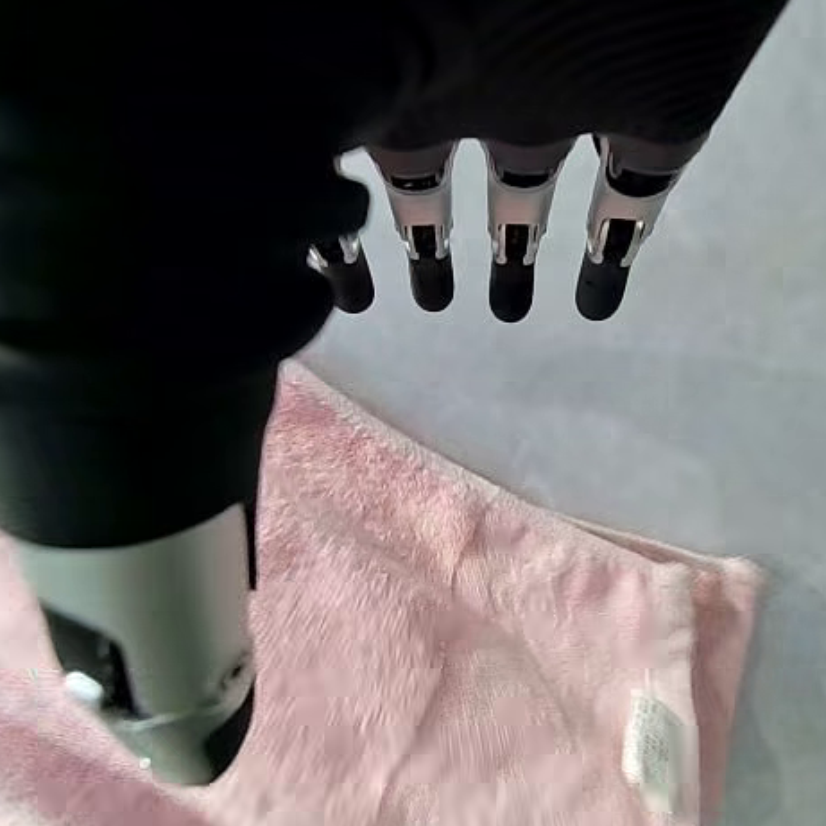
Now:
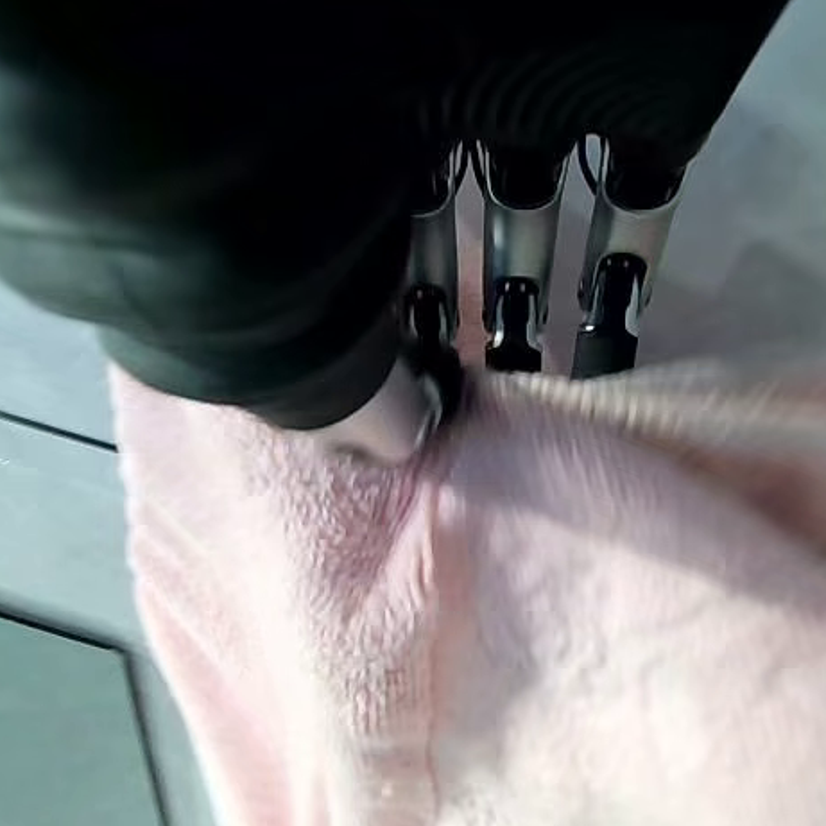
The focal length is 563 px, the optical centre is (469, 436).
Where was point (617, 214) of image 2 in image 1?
on the gripper
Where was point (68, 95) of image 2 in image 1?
on the gripper
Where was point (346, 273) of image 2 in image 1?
on the gripper
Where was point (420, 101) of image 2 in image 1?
on the gripper
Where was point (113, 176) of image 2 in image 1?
on the gripper
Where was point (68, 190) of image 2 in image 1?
on the gripper
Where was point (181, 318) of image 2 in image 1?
on the gripper
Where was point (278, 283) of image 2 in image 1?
on the gripper
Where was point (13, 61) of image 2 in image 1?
on the gripper
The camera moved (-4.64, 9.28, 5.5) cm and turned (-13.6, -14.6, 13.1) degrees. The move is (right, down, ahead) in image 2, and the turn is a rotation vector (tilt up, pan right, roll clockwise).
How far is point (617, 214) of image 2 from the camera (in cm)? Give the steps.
In image 1: it moves with the camera, so can't triangulate
Depth by eye ≈ 11.9 cm
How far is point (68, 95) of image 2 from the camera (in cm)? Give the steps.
In image 1: it moves with the camera, so can't triangulate
Depth by eye ≈ 4.2 cm
